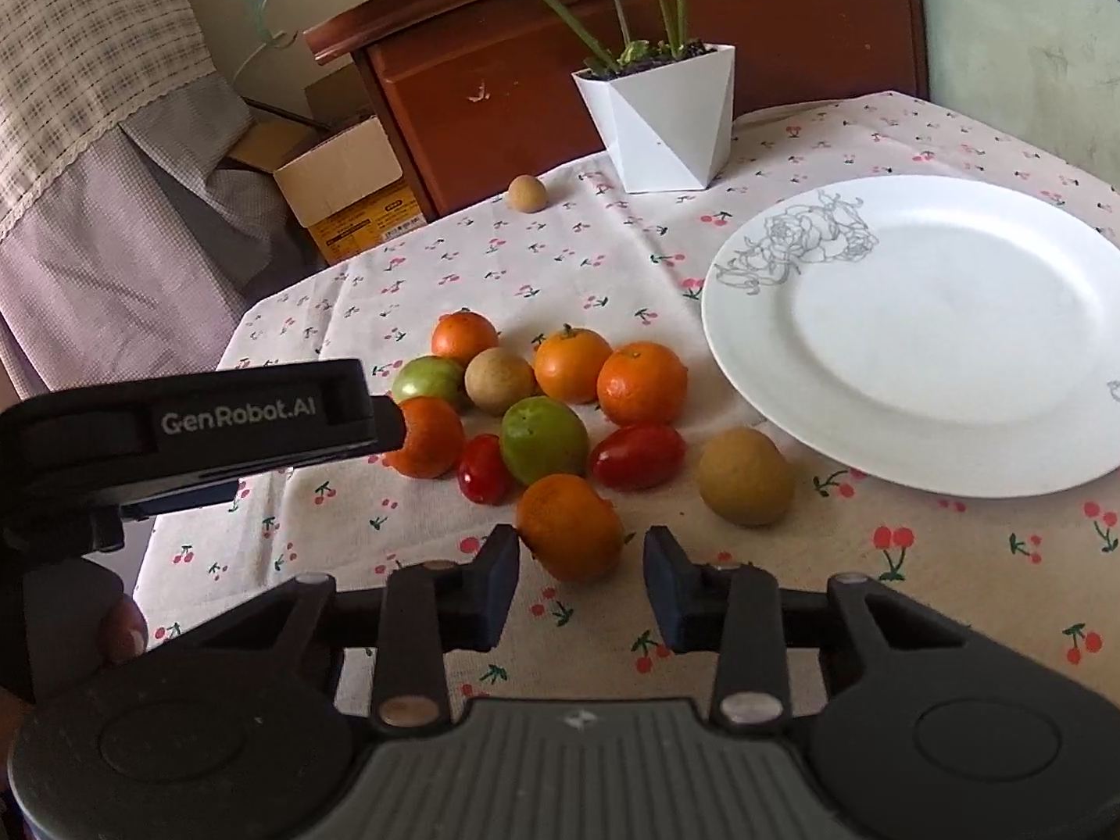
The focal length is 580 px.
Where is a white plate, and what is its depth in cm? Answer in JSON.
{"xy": [940, 334], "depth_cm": 19.1}
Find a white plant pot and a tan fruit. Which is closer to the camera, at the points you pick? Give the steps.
White plant pot: pixel (663, 122), depth ≈ 31.0 cm
Tan fruit: pixel (498, 376), depth ≈ 22.3 cm
Depths: 22.3 < 31.0
Closer: tan fruit
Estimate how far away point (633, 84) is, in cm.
29.1
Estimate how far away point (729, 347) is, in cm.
20.5
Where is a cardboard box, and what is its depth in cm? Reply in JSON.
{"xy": [345, 189], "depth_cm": 50.5}
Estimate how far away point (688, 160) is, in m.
0.329
